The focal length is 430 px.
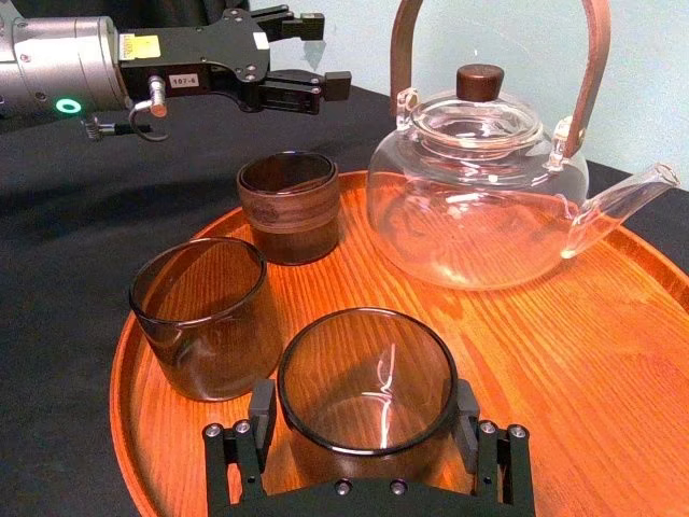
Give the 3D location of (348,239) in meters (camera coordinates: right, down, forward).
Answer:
(0.001, -0.019, 0.327)

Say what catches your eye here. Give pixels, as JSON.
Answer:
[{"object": "glass", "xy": [363, 376]}]

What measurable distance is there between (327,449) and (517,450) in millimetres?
65

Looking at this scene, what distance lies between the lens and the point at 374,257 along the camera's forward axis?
305mm

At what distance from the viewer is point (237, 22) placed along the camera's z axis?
30.4cm

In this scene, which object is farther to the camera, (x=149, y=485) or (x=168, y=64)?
(x=168, y=64)

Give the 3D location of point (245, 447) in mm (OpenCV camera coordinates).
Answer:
(-35, 64, 147)

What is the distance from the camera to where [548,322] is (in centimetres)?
24.5

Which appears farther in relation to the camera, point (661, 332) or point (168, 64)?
point (168, 64)

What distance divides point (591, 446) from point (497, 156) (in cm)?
15.1

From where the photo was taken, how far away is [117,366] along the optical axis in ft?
0.72

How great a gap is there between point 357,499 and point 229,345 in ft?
0.33

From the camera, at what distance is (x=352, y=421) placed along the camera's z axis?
0.19 meters

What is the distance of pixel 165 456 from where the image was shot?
19.5cm

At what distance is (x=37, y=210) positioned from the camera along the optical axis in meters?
0.41

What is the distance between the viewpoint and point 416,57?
553 millimetres

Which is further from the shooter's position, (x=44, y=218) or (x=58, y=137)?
(x=58, y=137)

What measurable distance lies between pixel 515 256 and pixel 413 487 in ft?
0.53
